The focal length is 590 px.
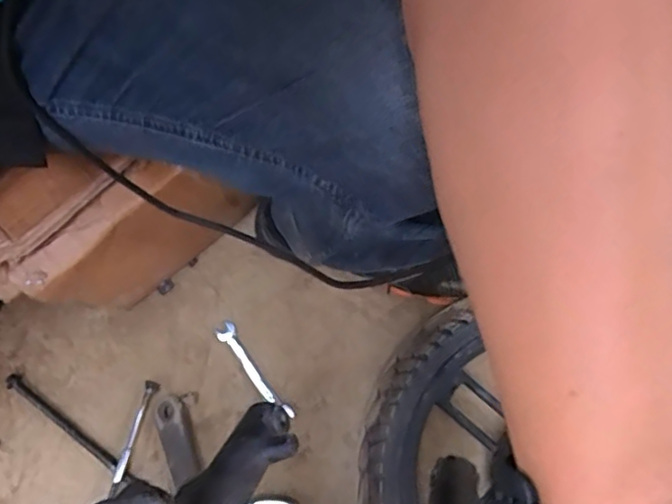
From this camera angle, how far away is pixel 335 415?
0.65 meters

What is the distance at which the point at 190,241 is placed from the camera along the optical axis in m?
0.62

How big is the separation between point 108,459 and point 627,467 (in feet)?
1.93

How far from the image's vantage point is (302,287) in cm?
67.5

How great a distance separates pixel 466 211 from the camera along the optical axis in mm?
177

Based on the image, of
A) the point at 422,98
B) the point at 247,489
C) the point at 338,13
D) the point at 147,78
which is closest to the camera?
the point at 422,98

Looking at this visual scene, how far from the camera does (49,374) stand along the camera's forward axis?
65.0cm

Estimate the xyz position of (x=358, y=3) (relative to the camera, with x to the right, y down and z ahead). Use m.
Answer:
(0.008, -0.094, 0.223)

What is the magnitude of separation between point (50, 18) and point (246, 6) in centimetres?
13.6

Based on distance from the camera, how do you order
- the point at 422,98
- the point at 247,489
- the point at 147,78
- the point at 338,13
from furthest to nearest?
the point at 247,489
the point at 147,78
the point at 338,13
the point at 422,98

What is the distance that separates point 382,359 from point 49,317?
37.6cm

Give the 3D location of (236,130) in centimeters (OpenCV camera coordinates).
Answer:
(-4.8, -5.8, 28.3)

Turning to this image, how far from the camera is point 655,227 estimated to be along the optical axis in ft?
0.51

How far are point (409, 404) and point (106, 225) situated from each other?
32.4cm

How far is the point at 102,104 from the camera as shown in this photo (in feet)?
1.11

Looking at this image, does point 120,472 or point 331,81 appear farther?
point 120,472

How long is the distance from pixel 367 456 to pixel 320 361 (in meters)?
0.13

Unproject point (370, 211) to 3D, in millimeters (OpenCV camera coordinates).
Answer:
(17, -19, 283)

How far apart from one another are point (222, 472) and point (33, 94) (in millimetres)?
250

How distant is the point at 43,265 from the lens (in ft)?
1.53

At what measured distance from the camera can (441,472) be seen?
0.41 m

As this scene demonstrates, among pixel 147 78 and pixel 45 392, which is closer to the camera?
pixel 147 78

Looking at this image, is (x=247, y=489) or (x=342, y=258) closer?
(x=247, y=489)
